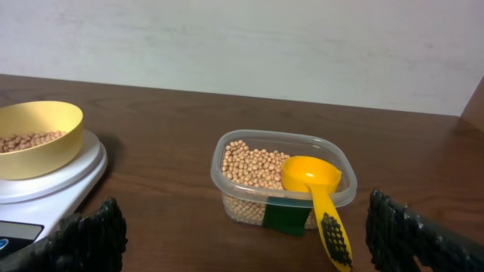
Q: Horizontal alignment with the scale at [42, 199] requires moving which way, left or right? Answer in a sentence.
A: To reach the scale, the hand has to go left.
Q: How far must the end effector move forward until its tips are level with the yellow scoop? Roughly is fine. Answer in a sentence.
A: The fingertips would come level with the yellow scoop after a forward move of 173 mm.
Q: Should you shift left or right to be lined up with the bowl at [39, 116]? Answer in a sentence.
A: For alignment with the bowl at [39, 116], the direction of travel is left.
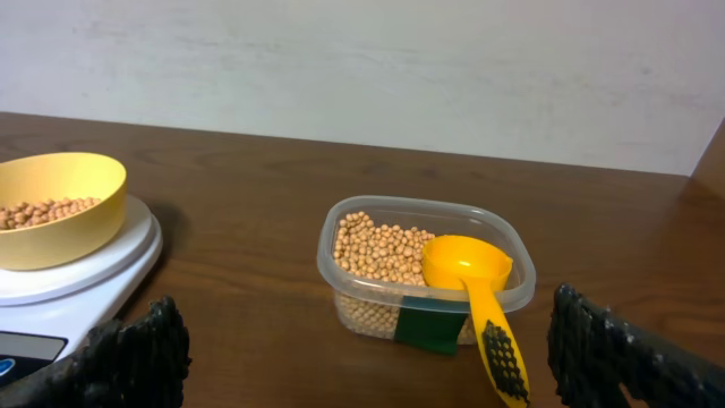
Q: Horizontal alignment with the bowl at [57, 176] requires moving which way, left or right? Answer in a sentence.
A: To reach the bowl at [57, 176], the hand has to go left.
Q: How far must the end effector move forward until its tips are level with the bowl at [57, 176]? Roughly is fine. Answer in a sentence.
A: The fingertips would come level with the bowl at [57, 176] after a forward move of 233 mm.
Q: Should you shift left or right to be lined up with the scale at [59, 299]? Answer in a sentence.
A: For alignment with the scale, the direction of travel is left.
